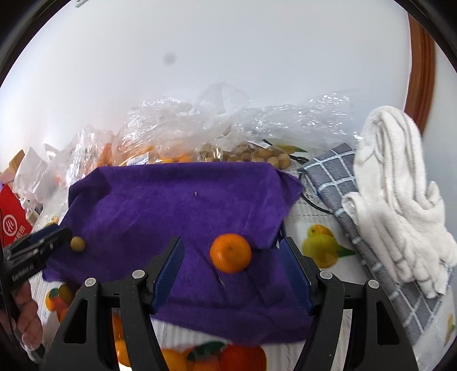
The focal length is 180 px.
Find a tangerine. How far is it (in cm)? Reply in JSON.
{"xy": [230, 254], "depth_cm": 15.9}
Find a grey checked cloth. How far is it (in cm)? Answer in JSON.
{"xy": [330, 171], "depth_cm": 22.8}
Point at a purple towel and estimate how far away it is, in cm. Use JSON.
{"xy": [127, 211], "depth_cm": 23.7}
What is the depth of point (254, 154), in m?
0.283
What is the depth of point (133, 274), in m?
0.068
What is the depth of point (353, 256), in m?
0.173
